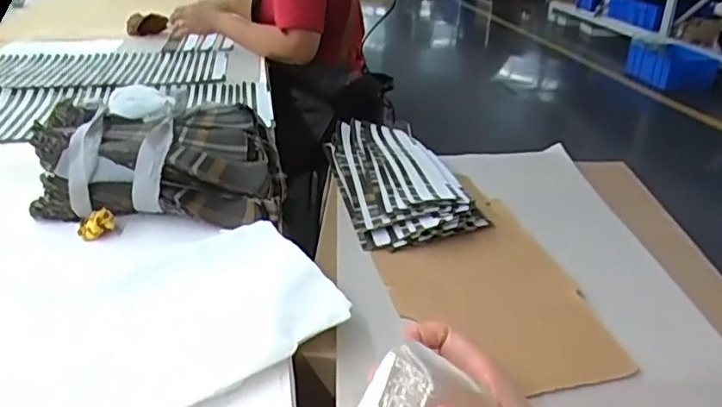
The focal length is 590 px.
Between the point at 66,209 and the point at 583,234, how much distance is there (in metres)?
0.785

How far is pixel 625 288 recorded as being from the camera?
42.10 inches

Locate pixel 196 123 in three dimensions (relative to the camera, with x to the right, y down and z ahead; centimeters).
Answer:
(-20.1, -9.7, 72.8)

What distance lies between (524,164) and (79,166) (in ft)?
2.050

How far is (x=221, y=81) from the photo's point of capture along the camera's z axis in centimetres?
115.4

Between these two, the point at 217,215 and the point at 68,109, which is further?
the point at 68,109

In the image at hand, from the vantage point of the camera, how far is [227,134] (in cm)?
69.9

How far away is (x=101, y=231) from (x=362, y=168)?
1.081 ft

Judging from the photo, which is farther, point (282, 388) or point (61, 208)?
point (61, 208)

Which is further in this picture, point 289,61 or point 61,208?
point 289,61

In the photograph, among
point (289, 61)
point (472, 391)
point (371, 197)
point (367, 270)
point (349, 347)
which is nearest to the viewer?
point (472, 391)

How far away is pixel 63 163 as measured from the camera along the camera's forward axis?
2.163ft

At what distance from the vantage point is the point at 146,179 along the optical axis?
25.84 inches

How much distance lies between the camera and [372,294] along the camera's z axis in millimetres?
623

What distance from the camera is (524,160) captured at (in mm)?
925

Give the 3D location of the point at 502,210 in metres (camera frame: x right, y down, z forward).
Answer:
(0.176, 0.009, 0.737)

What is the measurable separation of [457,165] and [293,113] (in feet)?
2.032

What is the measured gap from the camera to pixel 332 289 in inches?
21.71

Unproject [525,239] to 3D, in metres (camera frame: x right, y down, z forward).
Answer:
(0.188, 0.041, 0.679)

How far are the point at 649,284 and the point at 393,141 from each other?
1.817ft

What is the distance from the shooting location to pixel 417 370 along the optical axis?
12.10 inches

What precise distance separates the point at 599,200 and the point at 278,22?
2.460 ft

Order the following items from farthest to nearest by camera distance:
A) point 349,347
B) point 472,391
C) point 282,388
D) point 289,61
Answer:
point 289,61
point 349,347
point 282,388
point 472,391
